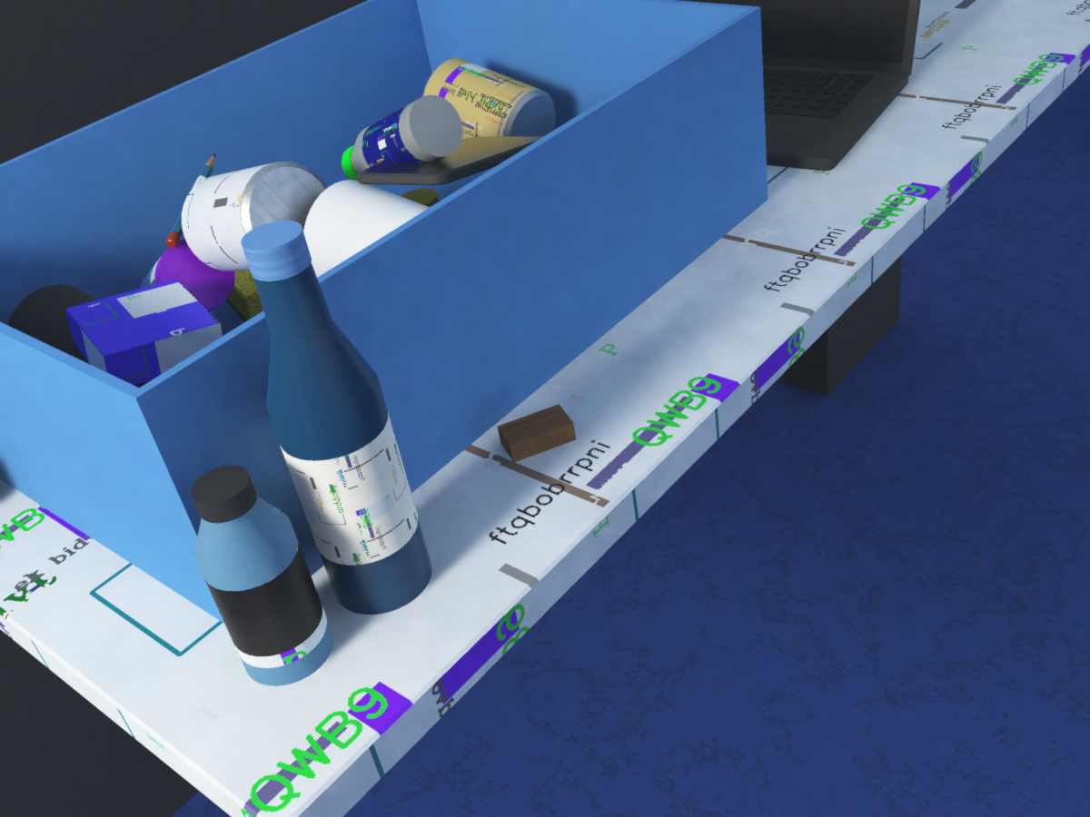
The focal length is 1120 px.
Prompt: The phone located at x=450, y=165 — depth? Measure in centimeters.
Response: 79.1 cm from the camera.

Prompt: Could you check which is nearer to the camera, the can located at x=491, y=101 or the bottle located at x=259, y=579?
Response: Should be the bottle.

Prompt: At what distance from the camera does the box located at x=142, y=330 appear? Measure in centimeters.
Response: About 76.7 cm from the camera.

